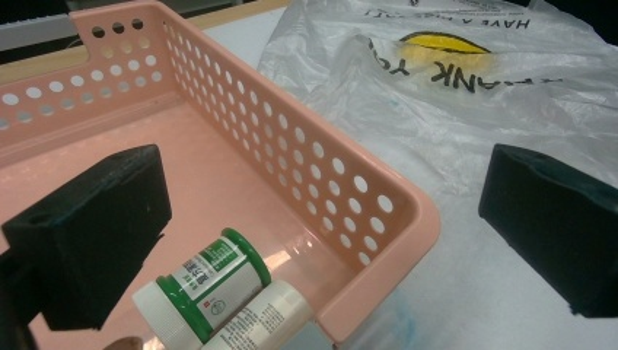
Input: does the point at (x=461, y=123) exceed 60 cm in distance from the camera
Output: no
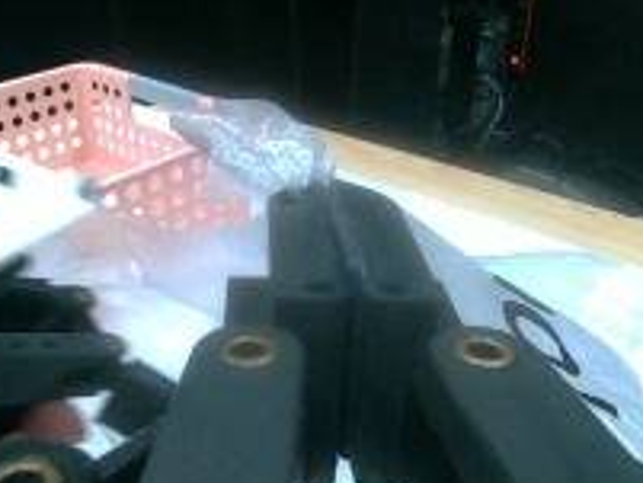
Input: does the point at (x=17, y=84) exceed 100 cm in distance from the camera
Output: no
